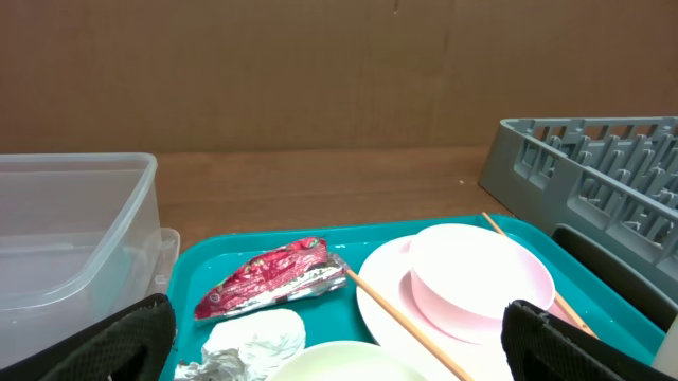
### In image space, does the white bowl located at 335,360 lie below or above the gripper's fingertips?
Below

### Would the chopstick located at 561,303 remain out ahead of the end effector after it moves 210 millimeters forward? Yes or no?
No

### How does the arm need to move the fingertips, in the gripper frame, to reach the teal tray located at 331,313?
Left by 8 millimeters, down by 157 millimeters, forward by 154 millimeters

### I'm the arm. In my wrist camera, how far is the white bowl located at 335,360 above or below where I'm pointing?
Down by 118 millimeters

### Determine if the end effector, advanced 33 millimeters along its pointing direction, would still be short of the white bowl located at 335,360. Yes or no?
Yes

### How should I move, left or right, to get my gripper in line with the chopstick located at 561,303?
Right

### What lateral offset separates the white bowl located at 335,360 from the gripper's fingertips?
Left by 3 millimeters

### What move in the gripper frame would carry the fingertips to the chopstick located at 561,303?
Right by 196 millimeters, down by 148 millimeters, forward by 157 millimeters

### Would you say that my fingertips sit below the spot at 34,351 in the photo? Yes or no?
No

